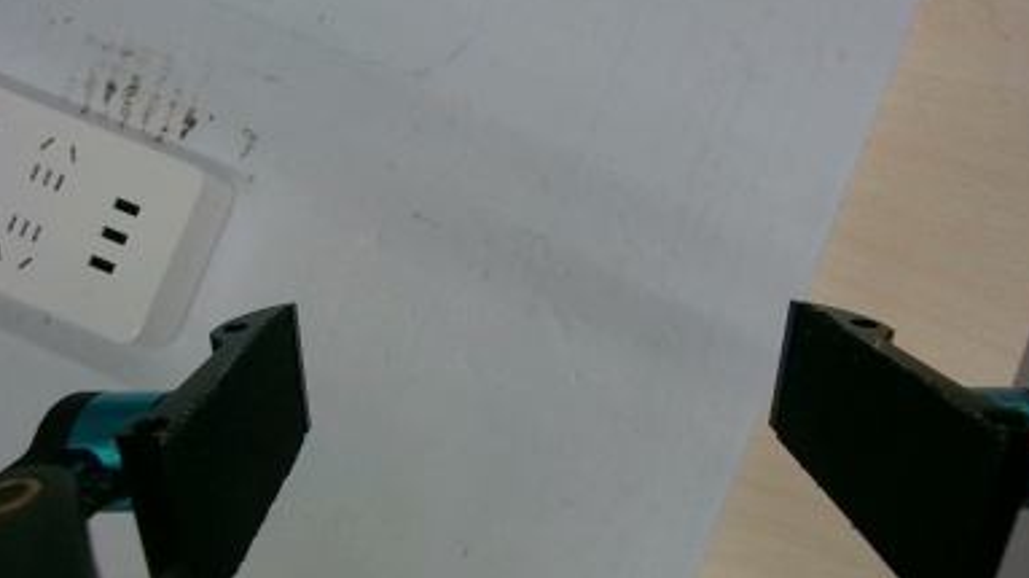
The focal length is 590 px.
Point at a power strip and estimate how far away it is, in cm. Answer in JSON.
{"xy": [65, 216], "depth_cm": 26.2}
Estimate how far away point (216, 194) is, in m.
0.273
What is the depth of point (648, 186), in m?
0.277
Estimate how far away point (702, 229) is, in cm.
27.4
